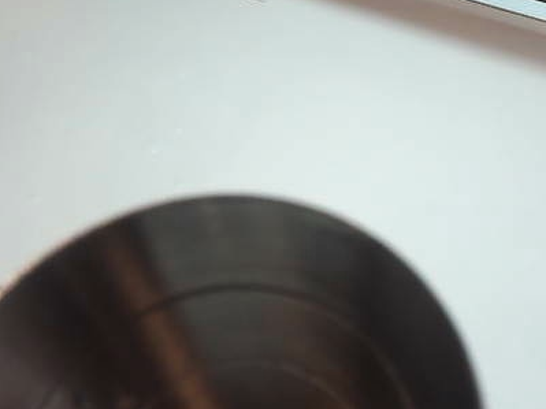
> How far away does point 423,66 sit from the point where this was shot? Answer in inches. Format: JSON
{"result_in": 20.4}
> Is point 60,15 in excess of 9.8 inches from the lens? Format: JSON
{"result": true}
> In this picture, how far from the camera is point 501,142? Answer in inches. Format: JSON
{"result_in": 16.9}
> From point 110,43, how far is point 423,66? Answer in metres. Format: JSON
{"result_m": 0.262}
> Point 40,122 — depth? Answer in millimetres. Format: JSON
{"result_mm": 434}
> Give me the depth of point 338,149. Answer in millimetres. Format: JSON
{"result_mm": 416}
